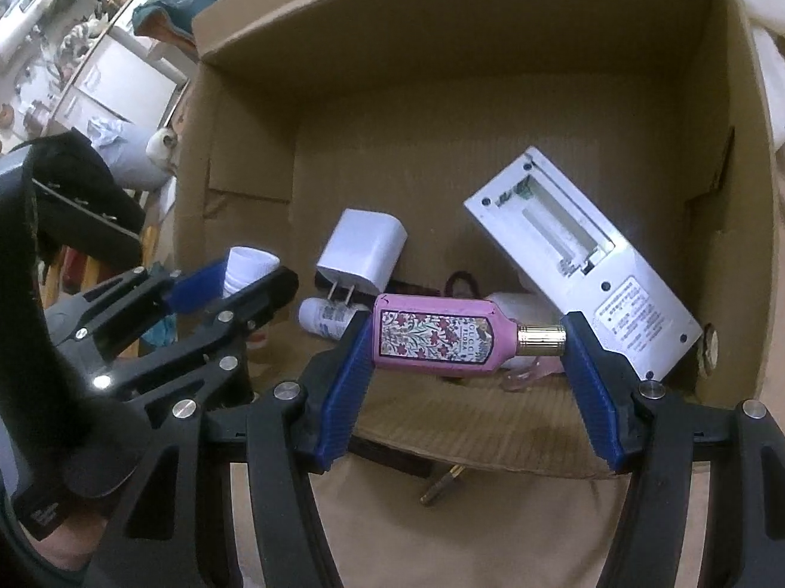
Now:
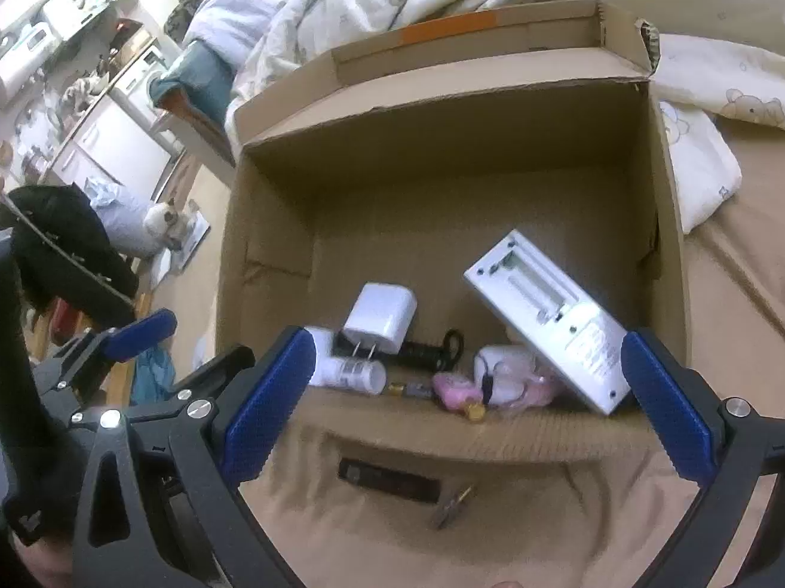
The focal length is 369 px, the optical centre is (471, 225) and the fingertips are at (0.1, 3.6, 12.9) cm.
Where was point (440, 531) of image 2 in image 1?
[431, 508]
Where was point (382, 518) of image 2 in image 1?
[368, 486]
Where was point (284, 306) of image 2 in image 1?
[262, 240]
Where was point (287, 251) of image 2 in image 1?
[260, 174]
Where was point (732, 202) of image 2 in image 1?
out of view
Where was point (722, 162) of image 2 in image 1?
out of view
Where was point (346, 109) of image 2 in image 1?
out of view
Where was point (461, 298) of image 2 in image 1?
[462, 232]
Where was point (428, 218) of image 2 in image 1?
[425, 130]
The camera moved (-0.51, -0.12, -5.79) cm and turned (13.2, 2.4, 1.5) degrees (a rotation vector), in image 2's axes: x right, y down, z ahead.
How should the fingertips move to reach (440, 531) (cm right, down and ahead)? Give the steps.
Same point in image 1: (431, 508)
Lens distortion: too large to triangulate
Estimated depth ≈ 18.9 cm
Right of the camera ≈ -2.1 cm
Down from the camera ≈ 21.2 cm
Offset = (right, down, depth) - fingertips = (-2.1, 21.2, 18.9) - (0.1, 3.6, 12.9) = (-2.2, 17.6, 6.0) cm
Would the fingertips close on that exact spot? no
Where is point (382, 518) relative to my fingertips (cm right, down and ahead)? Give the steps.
Same point in image 1: (368, 486)
Lens distortion: too large to triangulate
Estimated depth ≈ 20.2 cm
Right of the camera ≈ -6.5 cm
Down from the camera ≈ 21.6 cm
Offset = (right, down, depth) - fingertips = (-6.5, 21.6, 20.2) - (0.1, 3.6, 12.9) = (-6.6, 18.0, 7.3) cm
Would the fingertips close on that exact spot? no
